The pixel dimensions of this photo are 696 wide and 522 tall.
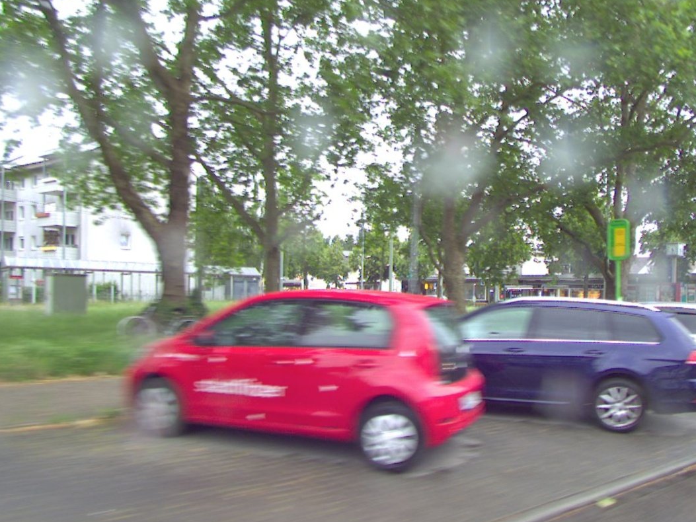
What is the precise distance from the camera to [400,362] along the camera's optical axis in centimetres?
544

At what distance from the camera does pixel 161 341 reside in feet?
21.2

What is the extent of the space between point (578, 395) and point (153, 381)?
4.73 metres

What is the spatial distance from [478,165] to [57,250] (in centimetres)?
4418

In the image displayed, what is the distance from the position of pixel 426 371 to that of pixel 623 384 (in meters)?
3.27

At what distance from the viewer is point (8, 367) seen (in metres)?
9.02

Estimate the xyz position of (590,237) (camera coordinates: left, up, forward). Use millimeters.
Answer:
(-10552, 972, 28419)

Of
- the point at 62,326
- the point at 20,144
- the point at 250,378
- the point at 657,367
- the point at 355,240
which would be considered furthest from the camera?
the point at 355,240

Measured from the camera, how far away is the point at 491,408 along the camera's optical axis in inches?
327

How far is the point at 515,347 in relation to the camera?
25.5 feet

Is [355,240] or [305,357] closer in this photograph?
[305,357]

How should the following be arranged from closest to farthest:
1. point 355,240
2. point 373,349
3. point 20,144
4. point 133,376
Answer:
point 373,349, point 133,376, point 20,144, point 355,240

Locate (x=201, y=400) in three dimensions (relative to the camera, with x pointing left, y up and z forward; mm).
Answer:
(1386, -1270, 6158)

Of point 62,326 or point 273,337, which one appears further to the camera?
point 62,326

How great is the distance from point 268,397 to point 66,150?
2038 cm

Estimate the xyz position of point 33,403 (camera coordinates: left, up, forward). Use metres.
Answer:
(3.57, -1.56, 7.45)

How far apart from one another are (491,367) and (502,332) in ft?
1.50

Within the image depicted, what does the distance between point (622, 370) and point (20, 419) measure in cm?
663

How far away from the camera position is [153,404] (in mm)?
6357

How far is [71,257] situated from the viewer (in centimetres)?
5355

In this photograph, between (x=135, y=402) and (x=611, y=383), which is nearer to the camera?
(x=135, y=402)

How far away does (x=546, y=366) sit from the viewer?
7.63m

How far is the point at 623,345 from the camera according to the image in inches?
295
